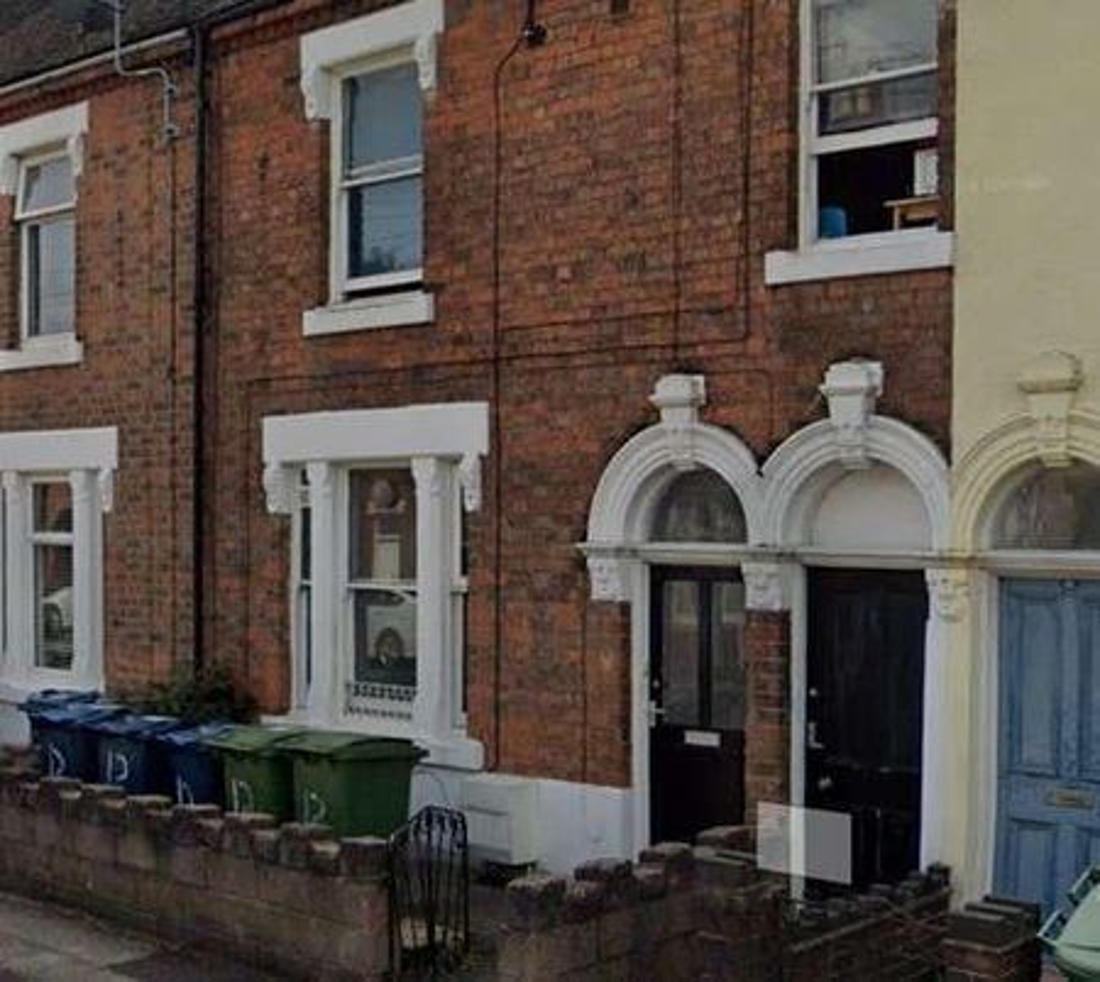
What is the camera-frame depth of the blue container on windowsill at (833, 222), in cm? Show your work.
Edges: (832, 204), (832, 239)
Real span parallel to the image plane: about 19.2 cm
Span in pixels = 239 - 204 = 35 px
Focal length: about 1600 px
Depth = focal length * real span / span in pixels = 1600 * 19.2 / 35 = 877.7 cm
